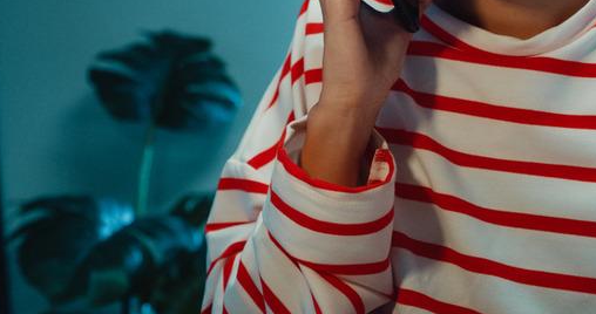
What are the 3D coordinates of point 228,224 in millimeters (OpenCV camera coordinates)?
(-65, 63, 1156)

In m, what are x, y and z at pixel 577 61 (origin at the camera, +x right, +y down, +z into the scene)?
(0.25, -0.09, 1.08)

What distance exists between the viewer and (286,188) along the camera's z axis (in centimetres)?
98

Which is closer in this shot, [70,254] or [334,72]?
[334,72]

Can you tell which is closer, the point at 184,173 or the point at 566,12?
the point at 566,12

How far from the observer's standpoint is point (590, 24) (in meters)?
1.08

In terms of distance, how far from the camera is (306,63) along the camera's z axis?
1.16 m

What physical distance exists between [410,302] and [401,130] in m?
0.16

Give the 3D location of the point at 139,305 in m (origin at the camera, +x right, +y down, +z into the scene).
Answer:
(-0.35, 0.32, 2.73)

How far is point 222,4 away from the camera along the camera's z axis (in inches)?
118

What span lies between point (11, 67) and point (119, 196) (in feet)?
1.51

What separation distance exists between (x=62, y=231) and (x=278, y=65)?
0.65 meters

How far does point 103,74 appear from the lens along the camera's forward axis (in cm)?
285

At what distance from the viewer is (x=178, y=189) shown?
3.04 meters

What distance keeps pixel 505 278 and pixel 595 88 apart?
0.19 metres

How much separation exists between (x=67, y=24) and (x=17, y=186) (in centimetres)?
44

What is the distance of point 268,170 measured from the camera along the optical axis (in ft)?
3.73

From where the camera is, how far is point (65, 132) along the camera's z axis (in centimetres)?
316

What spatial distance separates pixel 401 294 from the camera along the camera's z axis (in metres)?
1.10

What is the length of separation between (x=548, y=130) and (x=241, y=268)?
0.30 m
